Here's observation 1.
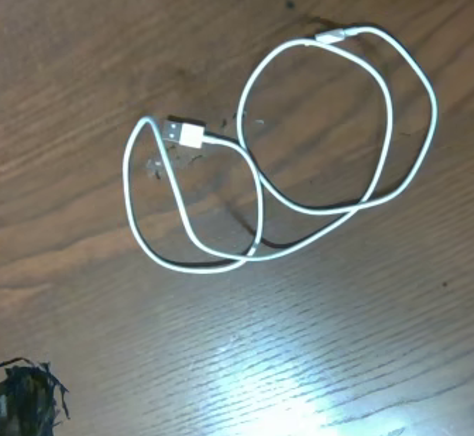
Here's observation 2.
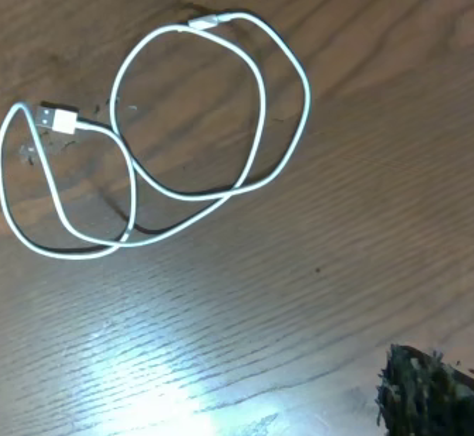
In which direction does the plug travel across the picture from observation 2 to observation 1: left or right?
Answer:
Right
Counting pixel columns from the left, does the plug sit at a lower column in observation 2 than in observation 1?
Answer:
Yes
